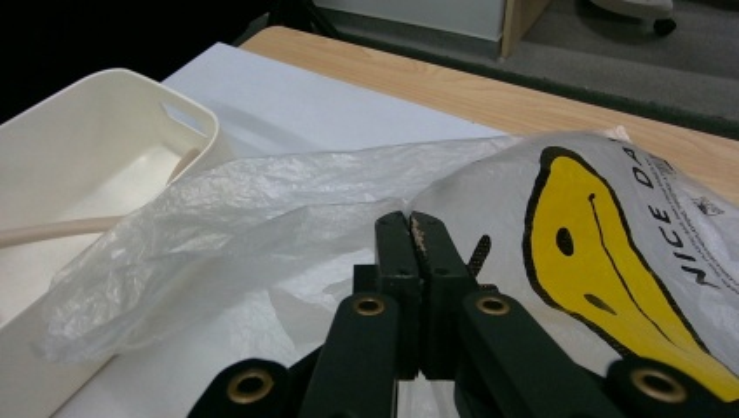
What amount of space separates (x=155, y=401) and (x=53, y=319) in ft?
0.28

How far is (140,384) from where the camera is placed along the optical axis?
0.26 metres

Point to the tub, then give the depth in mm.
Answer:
(53, 112), 336 mm

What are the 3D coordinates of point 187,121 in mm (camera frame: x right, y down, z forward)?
(-176, -85, 367)

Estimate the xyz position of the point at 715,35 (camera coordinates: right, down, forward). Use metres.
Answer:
(1.184, -0.591, 1.290)

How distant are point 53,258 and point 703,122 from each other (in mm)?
1472

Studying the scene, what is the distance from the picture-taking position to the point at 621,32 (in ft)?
4.55

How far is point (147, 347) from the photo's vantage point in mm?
274

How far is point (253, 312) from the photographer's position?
278 millimetres

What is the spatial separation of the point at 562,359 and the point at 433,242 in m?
0.04

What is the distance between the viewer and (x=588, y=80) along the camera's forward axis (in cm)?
126.5

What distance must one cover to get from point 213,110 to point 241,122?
50 millimetres

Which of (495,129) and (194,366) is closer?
(194,366)

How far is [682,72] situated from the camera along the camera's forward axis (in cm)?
121.0

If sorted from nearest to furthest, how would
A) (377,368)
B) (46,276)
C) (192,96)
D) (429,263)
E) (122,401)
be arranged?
(377,368), (429,263), (122,401), (46,276), (192,96)

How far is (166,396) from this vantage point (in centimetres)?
25.1

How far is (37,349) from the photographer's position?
21.4 cm

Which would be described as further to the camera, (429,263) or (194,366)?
(194,366)
